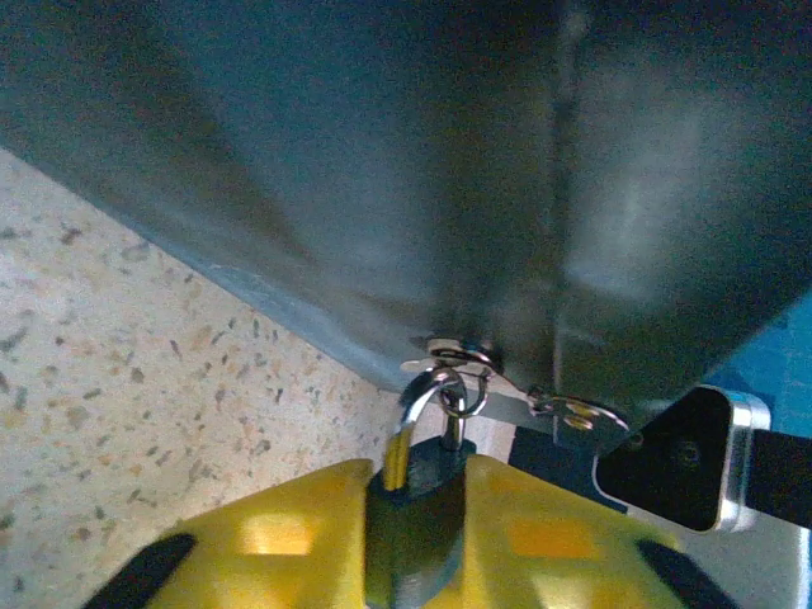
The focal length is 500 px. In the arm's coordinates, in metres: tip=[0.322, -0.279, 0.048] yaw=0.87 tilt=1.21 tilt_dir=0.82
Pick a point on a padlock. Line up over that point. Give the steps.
Padlock: pixel (412, 552)
Spot straight below the gripper: (248, 433)
Offset right in the image ≈ -0.013 m, after correcting for the viewing angle (in raw pixels, the point is right of the landing spot)
Offset up in the image ≈ 0.002 m
Image right, in the arm's axes = (cos(yaw), sin(yaw)) = (cos(0.87), sin(0.87)) = (0.645, 0.764)
Image up, in the arm's axes = (-sin(yaw), cos(yaw)) = (-0.764, 0.645)
Move = offset right × image right + offset up × image up = -0.013 × (0.645, 0.764) + 0.002 × (-0.764, 0.645) = (-0.010, -0.009) m
Goal = tip + move = (0.322, -0.279) + (-0.010, -0.009) = (0.312, -0.288) m
Length of the move = √((-0.010)² + (-0.009)²) = 0.013 m
Lined up to begin with (within 0.02 m)? 0.013 < 0.02, so yes
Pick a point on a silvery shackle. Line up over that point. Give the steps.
Silvery shackle: pixel (419, 400)
Spot straight below the gripper: (248, 433)
Offset right in the image ≈ 0.004 m
Offset up in the image ≈ 0.019 m
Image right, in the arm's axes = (cos(yaw), sin(yaw)) = (cos(0.87), sin(0.87)) = (0.645, 0.764)
Image up, in the arm's axes = (-sin(yaw), cos(yaw)) = (-0.764, 0.645)
Move = offset right × image right + offset up × image up = 0.004 × (0.645, 0.764) + 0.019 × (-0.764, 0.645) = (-0.012, 0.015) m
Goal = tip + move = (0.322, -0.279) + (-0.012, 0.015) = (0.310, -0.264) m
Length of the move = √((-0.012)² + 0.015²) = 0.019 m
Lined up to begin with (within 0.02 m)? 0.019 < 0.02, so yes
